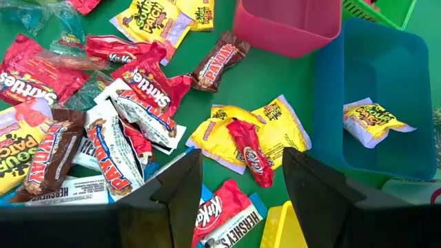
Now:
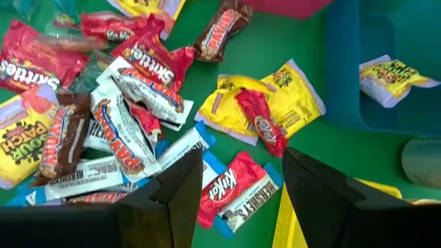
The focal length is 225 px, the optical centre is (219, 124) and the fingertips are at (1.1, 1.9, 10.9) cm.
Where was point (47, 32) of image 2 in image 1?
[51, 49]
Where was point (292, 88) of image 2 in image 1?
[281, 122]
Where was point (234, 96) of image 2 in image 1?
[226, 126]
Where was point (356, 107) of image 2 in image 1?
[339, 144]
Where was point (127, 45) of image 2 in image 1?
[127, 68]
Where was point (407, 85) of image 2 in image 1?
[386, 128]
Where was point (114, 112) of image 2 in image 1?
[108, 132]
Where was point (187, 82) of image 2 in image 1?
[181, 108]
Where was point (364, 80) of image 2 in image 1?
[348, 120]
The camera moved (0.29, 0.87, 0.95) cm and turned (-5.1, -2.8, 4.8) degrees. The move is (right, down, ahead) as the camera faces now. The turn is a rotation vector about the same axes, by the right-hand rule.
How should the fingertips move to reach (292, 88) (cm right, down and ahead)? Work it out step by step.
Same point in image 1: (281, 122)
Lens distortion: small
Without the rotation = (281, 122) rotated by (5.1, 2.8, -4.8) degrees = (292, 96)
Shift in y = 96 - 88 = 8 px, too small to triangulate
Depth ≈ 27.2 cm
Right of the camera = (x - centre x) · depth / focal length = (292 - 219) · 27.2 / 225 = 8.8 cm
Down from the camera = (y - centre y) · depth / focal length = (88 - 124) · 27.2 / 225 = -4.4 cm
Offset = (right, down, depth) - fingertips = (8.8, -4.4, 27.2) - (1.1, 1.9, 10.9) = (7.7, -6.3, 16.3) cm
Would closing now pinch that exact spot? no
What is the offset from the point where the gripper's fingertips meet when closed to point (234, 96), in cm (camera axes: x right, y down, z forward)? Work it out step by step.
Same point in image 1: (226, 126)
Lens distortion: small
Without the rotation = (226, 126) rotated by (5.1, 2.8, -4.8) degrees = (236, 105)
Shift in y = 105 - 96 = 9 px, too small to triangulate
Depth ≈ 25.6 cm
Right of the camera = (x - centre x) · depth / focal length = (234 - 219) · 25.6 / 225 = 1.7 cm
Down from the camera = (y - centre y) · depth / focal length = (96 - 124) · 25.6 / 225 = -3.2 cm
Offset = (right, down, depth) - fingertips = (1.7, -3.2, 25.6) - (1.1, 1.9, 10.9) = (0.6, -5.1, 14.7) cm
Would closing now pinch that exact spot? no
